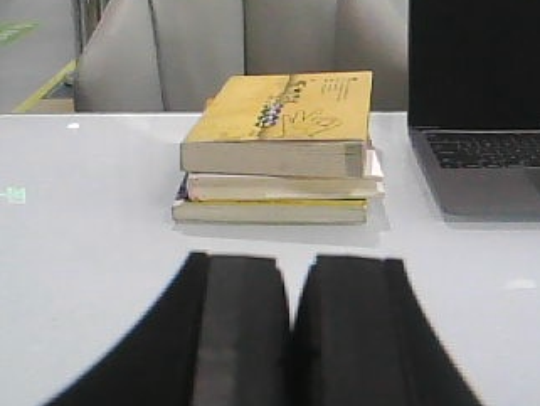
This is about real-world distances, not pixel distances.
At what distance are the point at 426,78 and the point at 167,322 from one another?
0.756 m

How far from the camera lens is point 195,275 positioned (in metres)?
0.110

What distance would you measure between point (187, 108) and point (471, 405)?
3.626 feet

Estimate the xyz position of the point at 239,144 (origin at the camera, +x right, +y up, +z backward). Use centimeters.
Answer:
(-2.3, 4.6, -63.7)

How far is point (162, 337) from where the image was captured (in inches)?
3.80

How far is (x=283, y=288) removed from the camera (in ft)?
0.360

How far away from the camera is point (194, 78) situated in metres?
1.171

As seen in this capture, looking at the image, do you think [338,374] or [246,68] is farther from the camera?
[246,68]

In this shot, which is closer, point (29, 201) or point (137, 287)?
point (137, 287)

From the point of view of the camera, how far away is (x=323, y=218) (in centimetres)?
64.5

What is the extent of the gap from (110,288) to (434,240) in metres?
0.239

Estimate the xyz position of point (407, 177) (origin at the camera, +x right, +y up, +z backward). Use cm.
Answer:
(12.4, 2.3, -73.6)

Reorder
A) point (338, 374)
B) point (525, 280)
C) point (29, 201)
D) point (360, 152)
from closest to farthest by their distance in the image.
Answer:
1. point (338, 374)
2. point (525, 280)
3. point (360, 152)
4. point (29, 201)

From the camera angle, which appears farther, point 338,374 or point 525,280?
point 525,280

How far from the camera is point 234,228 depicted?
2.118ft

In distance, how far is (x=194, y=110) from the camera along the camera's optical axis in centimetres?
117.5

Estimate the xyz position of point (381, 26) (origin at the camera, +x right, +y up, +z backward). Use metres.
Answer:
(0.154, 0.244, -1.121)

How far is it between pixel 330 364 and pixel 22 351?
0.437m

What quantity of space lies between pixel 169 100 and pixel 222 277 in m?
1.069

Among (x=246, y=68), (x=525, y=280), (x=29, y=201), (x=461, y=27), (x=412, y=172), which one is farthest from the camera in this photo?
(x=246, y=68)

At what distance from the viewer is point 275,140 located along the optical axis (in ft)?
2.088

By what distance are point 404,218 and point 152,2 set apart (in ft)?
2.052

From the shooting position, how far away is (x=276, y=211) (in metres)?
0.647
